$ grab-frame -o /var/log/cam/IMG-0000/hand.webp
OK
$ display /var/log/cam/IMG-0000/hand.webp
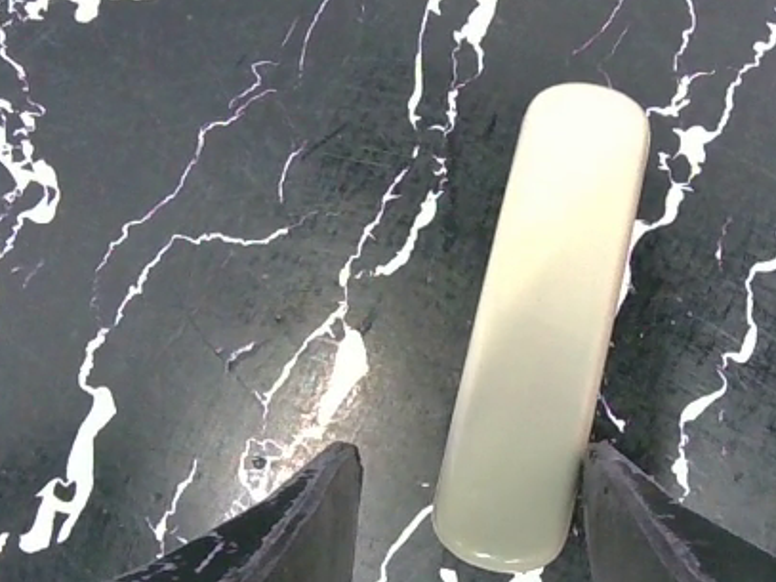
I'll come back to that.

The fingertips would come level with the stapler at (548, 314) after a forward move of 2.4 centimetres.
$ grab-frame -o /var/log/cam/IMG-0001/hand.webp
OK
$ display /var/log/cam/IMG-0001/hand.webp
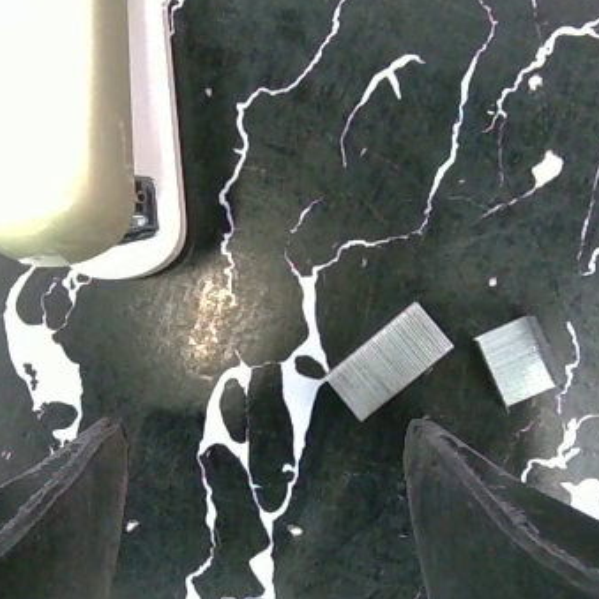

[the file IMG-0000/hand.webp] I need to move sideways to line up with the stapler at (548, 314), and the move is 1.5 centimetres to the right.
